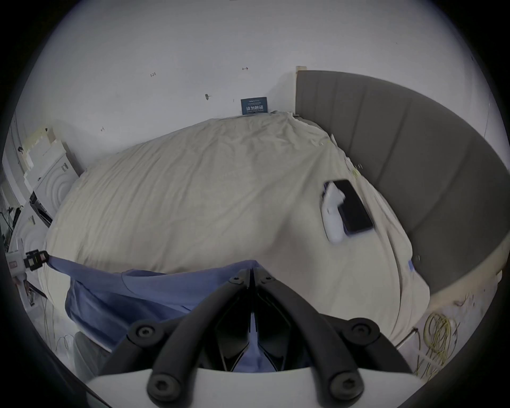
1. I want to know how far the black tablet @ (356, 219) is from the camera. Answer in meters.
0.291 m.
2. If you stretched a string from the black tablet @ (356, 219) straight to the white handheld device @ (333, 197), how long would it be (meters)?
0.077 m.
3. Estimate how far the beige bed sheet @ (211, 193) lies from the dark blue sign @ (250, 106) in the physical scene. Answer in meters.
0.820 m.
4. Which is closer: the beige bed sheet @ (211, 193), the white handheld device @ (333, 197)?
The white handheld device.
